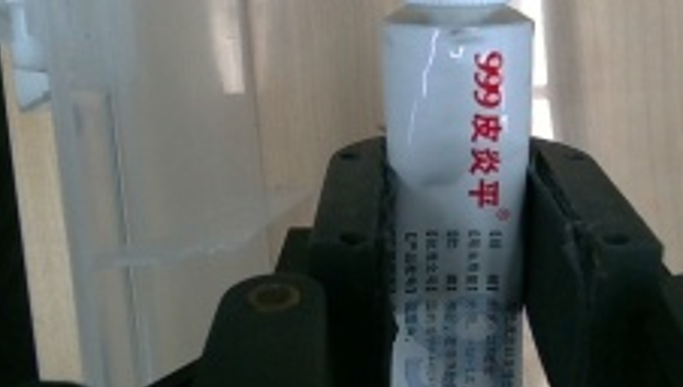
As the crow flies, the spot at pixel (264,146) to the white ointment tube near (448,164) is 11.4 cm.
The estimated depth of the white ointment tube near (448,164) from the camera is 8.7 cm.
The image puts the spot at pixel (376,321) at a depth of 7.7 cm.
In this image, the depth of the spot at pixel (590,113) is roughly 18.4 cm.
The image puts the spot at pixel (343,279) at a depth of 7.6 cm.
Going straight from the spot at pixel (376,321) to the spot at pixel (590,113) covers 13.3 cm.
